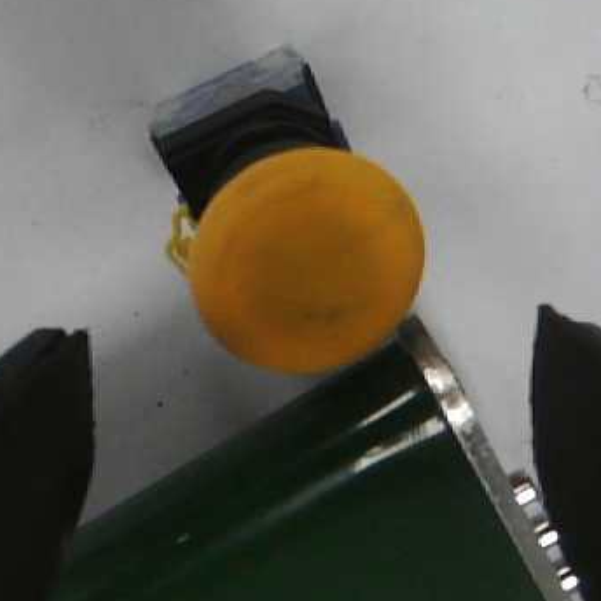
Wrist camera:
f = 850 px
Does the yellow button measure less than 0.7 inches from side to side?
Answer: Nope.
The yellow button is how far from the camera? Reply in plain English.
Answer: Close to 5.3 inches.
